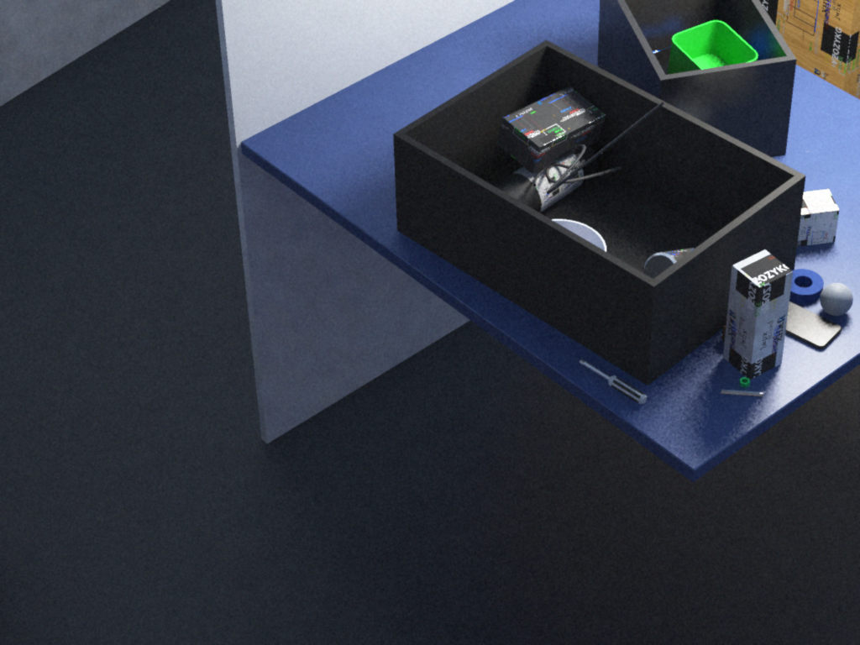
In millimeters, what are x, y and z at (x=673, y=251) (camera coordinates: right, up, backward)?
(418, 122, -3612)

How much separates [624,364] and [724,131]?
61.0 cm

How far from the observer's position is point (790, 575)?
4.300 m

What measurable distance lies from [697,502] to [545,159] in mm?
1002

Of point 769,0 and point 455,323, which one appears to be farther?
point 769,0

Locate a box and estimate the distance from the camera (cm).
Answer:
(550, 128), 380.8 cm

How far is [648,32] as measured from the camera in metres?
4.205

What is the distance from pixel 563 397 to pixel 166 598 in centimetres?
101.0

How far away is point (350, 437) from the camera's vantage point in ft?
15.174

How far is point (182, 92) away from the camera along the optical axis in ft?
18.390

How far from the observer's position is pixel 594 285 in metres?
3.510

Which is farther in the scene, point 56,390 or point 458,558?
point 56,390

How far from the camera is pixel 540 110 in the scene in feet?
12.600

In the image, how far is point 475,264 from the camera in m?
3.733

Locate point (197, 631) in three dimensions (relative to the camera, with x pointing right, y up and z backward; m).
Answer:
(-0.465, -0.620, -4.222)

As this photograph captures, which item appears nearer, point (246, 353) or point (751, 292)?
point (751, 292)

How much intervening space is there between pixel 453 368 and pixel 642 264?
1.081 m

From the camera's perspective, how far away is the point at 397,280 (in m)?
4.639
